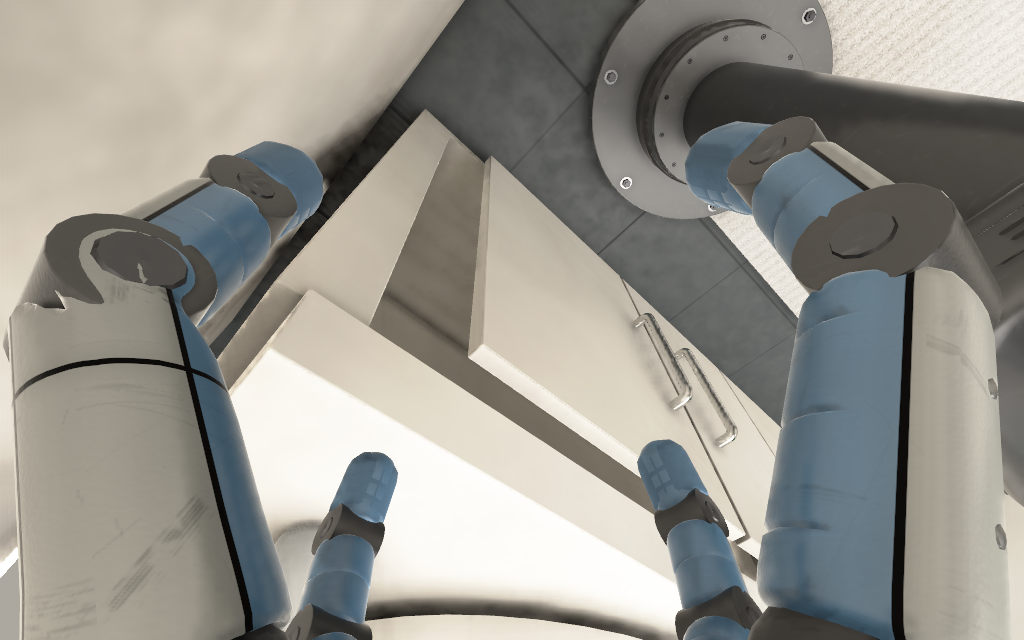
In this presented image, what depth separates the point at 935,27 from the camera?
898 mm

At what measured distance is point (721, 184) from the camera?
9.6 cm

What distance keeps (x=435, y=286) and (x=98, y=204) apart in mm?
965

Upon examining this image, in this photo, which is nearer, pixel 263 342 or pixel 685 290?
pixel 263 342

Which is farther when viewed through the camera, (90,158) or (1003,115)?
(1003,115)

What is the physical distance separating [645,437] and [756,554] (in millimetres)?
228

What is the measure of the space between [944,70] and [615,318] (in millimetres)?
877

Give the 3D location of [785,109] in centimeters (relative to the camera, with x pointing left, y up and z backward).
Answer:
(-34.4, 26.5, -57.9)

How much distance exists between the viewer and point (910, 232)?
0.054 meters

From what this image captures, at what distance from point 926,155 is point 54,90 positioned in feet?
1.779

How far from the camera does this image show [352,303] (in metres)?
0.350

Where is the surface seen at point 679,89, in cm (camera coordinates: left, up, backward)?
(-30.3, 41.7, -83.4)

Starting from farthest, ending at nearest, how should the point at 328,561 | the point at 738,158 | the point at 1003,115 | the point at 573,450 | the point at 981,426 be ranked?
the point at 573,450 → the point at 1003,115 → the point at 328,561 → the point at 738,158 → the point at 981,426

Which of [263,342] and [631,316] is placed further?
[631,316]

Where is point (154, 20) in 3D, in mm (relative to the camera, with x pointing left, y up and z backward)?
(102, 85, -131)

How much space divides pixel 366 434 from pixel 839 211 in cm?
27.9

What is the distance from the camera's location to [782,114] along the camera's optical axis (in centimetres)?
57.9

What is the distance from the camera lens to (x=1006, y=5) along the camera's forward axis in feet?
2.892

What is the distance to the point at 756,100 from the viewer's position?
644 mm

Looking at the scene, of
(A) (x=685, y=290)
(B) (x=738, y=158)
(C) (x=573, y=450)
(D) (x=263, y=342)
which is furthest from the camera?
(C) (x=573, y=450)

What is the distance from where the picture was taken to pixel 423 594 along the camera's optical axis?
396 mm

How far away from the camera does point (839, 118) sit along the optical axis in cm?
49.3

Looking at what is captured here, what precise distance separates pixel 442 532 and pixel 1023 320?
39.2 cm
